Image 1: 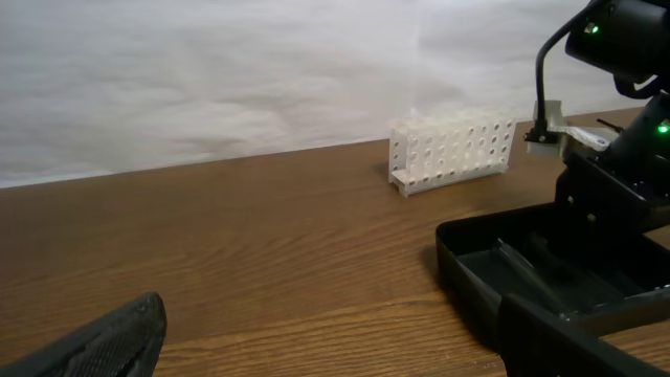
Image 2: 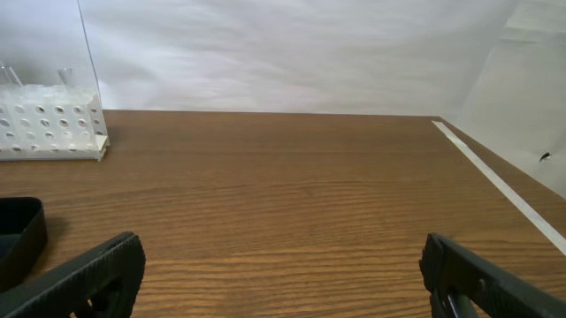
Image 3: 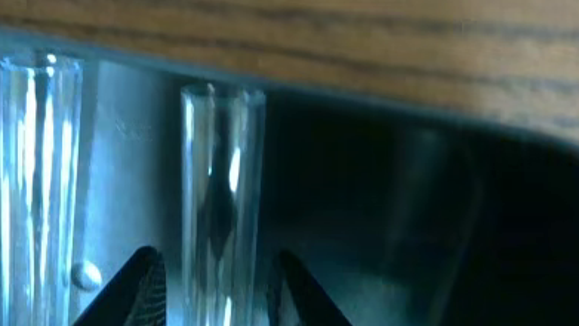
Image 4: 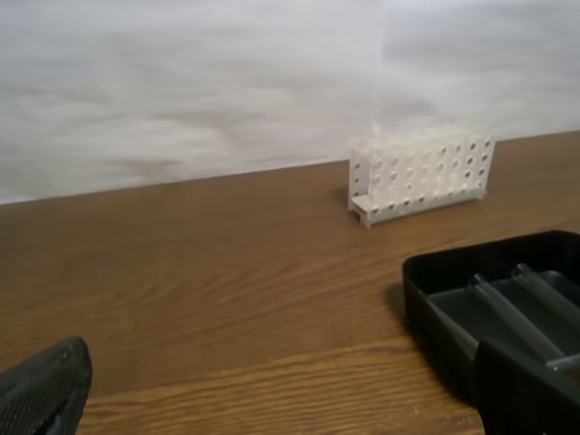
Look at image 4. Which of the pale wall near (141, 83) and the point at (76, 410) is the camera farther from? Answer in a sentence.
The pale wall near (141, 83), it's more distant.

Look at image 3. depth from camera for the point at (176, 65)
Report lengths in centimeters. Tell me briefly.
10.3 cm, roughly.

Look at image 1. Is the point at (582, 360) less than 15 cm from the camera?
yes

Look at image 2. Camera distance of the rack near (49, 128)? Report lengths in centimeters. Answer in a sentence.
The camera is 38.9 cm from the rack near (49, 128).

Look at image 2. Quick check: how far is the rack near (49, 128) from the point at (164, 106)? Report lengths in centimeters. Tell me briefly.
About 22.5 cm, straight-line.

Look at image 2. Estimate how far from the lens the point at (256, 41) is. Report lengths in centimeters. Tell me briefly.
Estimated at 55.7 cm.

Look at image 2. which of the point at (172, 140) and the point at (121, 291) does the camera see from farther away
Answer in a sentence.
The more distant is the point at (172, 140).

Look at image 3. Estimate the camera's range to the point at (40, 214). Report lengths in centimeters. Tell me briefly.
About 11.7 cm from the camera.

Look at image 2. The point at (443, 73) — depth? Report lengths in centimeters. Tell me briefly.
Roughly 66.5 cm.

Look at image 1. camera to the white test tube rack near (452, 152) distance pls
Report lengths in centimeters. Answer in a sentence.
The white test tube rack near (452, 152) sits about 48.0 cm away.

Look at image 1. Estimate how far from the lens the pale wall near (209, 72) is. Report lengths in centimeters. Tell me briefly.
Close to 55.0 cm.

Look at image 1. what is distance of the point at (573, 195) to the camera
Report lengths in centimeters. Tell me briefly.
29.5 cm.

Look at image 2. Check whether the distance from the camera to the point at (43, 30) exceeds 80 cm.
no

